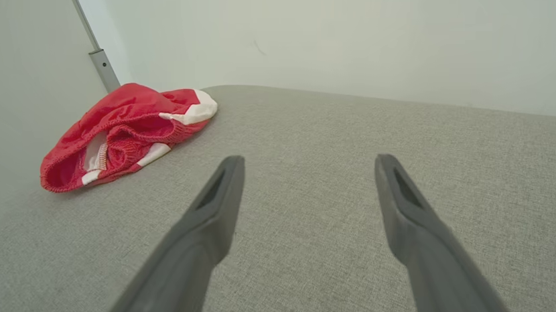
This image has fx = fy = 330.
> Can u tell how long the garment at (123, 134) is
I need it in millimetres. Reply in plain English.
It measures roughly 229 mm.
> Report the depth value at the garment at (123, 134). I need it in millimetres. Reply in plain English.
I'd say 368 mm.
